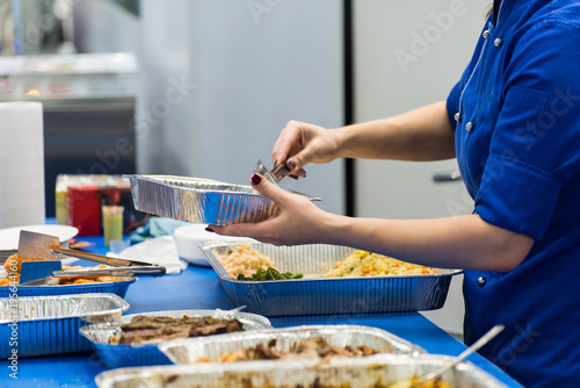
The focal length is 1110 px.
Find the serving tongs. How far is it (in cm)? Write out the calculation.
Pixel: (55, 250)
Endpoints: (17, 252), (165, 272)
Size in the image = sqrt((165 - 17)^2 + (272 - 252)^2) = 149 px
Real size ≈ 23.6 cm
Depth = focal length * real size / size in the image = 1110 * 23.6 / 149 = 175.8 cm
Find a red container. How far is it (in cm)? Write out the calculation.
Pixel: (85, 209)
Endpoints: (81, 186), (88, 235)
Size in the image = sqrt((88 - 81)^2 + (235 - 186)^2) = 49 px
Real size ≈ 10.3 cm
Depth = focal length * real size / size in the image = 1110 * 10.3 / 49 = 233.3 cm
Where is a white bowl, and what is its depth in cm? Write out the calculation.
Pixel: (194, 242)
Endpoints: (175, 244), (247, 238)
Size in the image = sqrt((247 - 175)^2 + (244 - 238)^2) = 72 px
Real size ≈ 13.4 cm
Depth = focal length * real size / size in the image = 1110 * 13.4 / 72 = 206.6 cm
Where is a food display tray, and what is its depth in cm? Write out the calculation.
Pixel: (287, 342)
Endpoints: (159, 346), (421, 349)
Size in the image = sqrt((421 - 159)^2 + (349 - 346)^2) = 262 px
Real size ≈ 33.3 cm
Depth = focal length * real size / size in the image = 1110 * 33.3 / 262 = 141.1 cm
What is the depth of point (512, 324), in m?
1.611
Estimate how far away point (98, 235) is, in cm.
235.6
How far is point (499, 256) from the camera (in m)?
1.506
